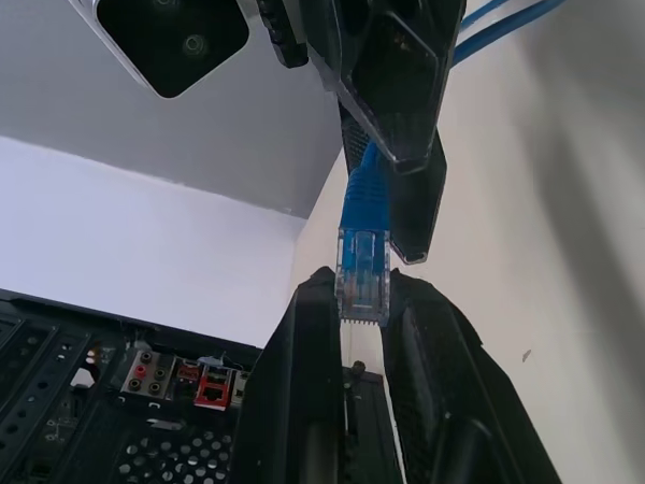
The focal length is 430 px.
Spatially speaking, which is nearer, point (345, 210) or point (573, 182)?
point (345, 210)

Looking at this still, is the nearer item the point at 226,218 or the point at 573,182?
the point at 573,182

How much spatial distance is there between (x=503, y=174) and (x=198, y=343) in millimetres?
216

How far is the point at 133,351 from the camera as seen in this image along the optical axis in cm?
26.0

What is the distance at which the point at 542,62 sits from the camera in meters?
0.219

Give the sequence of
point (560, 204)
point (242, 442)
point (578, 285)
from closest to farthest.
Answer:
point (242, 442) → point (578, 285) → point (560, 204)

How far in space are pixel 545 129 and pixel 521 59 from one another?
6.0 centimetres

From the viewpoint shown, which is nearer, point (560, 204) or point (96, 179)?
point (560, 204)

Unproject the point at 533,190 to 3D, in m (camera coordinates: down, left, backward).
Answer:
(-0.025, -0.101, -0.202)

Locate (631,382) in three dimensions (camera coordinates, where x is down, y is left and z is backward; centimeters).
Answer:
(4.5, -9.8, -13.2)

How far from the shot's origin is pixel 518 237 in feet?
0.671

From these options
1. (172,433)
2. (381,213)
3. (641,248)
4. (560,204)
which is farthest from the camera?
(172,433)

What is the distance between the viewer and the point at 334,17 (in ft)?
0.250

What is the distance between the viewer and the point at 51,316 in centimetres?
25.4

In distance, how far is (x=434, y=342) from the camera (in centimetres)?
6.9

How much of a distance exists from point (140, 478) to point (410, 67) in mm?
222

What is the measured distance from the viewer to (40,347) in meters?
0.236

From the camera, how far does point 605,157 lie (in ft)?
0.539

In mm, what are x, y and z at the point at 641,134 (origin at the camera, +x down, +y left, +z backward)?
(-39, -115, -151)

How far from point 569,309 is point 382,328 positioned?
11.3 cm

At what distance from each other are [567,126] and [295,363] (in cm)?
18.4

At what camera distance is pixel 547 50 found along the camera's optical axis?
8.57 inches

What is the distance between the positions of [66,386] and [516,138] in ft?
0.908
